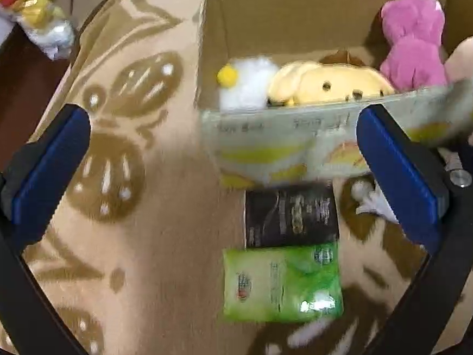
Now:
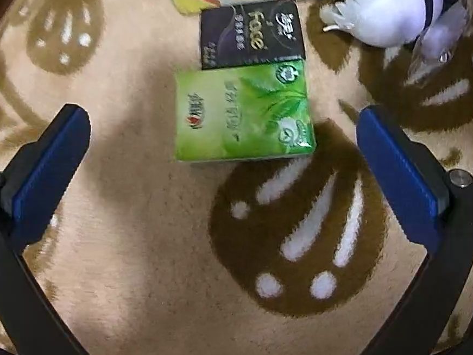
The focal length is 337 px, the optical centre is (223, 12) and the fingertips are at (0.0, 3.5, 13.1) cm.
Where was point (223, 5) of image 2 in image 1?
[267, 188]
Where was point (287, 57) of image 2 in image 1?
[324, 239]
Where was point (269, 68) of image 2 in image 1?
[308, 250]
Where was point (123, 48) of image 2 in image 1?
[166, 211]
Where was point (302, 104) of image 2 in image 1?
[335, 280]
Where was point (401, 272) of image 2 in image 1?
out of view
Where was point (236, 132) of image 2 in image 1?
[278, 304]
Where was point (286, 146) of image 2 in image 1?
[320, 312]
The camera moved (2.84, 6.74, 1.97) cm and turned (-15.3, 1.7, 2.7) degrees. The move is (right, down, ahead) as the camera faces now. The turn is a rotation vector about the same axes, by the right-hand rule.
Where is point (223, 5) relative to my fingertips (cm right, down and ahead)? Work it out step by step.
Same point in image 1: (267, 188)
Lens distortion: too large to triangulate
Depth by eye ~ 23.2 cm
Right of the camera = (x - centre x) * depth / focal length = (223 - 223) * 23.2 / 337 = 0.0 cm
Down from the camera = (y - centre y) * depth / focal length = (5 - 12) * 23.2 / 337 = -0.5 cm
From the fingertips = (right, down, depth) - fingertips = (0.0, -0.5, 23.2) - (0.0, 3.5, 13.1) = (0.0, -4.0, 10.1) cm
Would the fingertips close on that exact spot? no
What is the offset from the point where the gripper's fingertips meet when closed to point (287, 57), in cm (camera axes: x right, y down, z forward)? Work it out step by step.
Same point in image 1: (324, 239)
Lens distortion: too large to triangulate
Depth by eye ~ 19.1 cm
Right of the camera = (x - centre x) * depth / focal length = (287 - 223) * 19.1 / 337 = 3.6 cm
Down from the camera = (y - centre y) * depth / focal length = (57 - 12) * 19.1 / 337 = 2.6 cm
From the fingertips = (right, down, depth) - fingertips = (3.6, 2.6, 19.1) - (0.0, 3.5, 13.1) = (3.6, -0.9, 6.0) cm
Would the fingertips close on that exact spot? no
